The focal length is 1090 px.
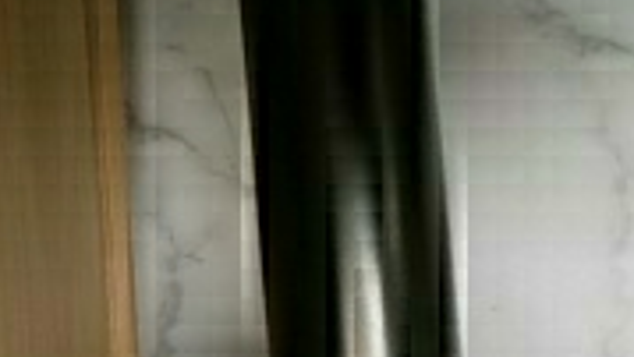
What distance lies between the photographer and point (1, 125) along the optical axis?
0.503ft

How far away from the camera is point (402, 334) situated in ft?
0.37

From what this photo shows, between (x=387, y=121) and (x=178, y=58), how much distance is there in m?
0.11

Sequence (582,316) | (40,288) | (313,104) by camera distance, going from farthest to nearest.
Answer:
(582,316), (40,288), (313,104)

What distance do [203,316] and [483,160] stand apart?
0.06 m

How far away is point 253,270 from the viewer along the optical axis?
21.4 cm

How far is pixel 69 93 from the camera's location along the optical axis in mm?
180

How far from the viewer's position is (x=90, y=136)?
18.8 centimetres

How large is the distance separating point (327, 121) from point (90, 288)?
0.09 m

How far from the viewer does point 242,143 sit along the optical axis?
0.699 feet

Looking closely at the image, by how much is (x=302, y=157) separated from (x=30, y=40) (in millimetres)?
69

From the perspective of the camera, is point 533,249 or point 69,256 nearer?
point 69,256

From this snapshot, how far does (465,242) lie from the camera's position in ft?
0.68

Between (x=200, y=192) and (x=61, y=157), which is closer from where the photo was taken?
(x=61, y=157)

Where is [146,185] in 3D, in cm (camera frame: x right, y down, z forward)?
(-3.4, 0.1, 21.5)

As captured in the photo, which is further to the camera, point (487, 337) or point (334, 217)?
point (487, 337)

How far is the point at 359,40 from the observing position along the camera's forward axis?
0.11m

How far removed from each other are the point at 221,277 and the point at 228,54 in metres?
0.04

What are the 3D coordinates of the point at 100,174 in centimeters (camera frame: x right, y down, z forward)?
(-3.8, -0.1, 19.2)

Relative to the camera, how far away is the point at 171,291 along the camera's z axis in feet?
0.71

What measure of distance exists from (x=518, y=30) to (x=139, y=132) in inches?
2.99

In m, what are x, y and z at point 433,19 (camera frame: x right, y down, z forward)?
(0.022, -0.030, 0.208)

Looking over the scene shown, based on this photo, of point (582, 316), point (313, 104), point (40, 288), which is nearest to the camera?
point (313, 104)
